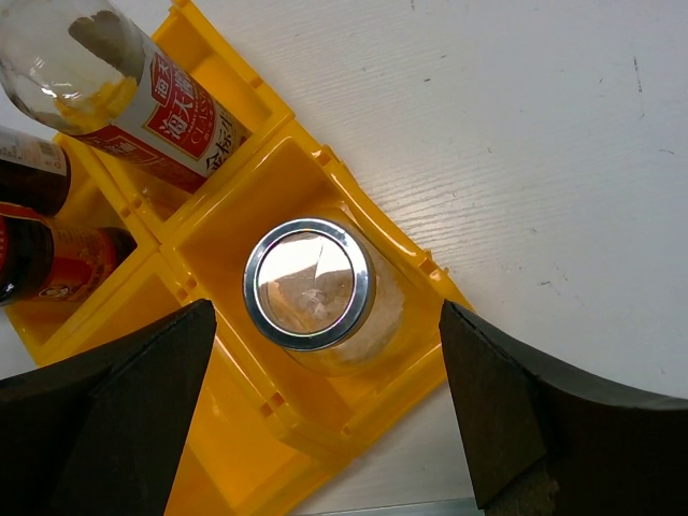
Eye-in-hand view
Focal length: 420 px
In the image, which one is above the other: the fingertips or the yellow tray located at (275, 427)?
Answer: The fingertips.
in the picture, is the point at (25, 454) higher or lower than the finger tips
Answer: Lower.
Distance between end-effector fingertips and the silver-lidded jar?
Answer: 0.061m.
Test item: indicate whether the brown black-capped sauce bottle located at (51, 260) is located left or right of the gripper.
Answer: Left.
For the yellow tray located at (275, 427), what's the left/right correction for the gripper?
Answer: 0.032m left.
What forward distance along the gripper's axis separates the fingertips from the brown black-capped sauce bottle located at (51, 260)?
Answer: 0.080m.
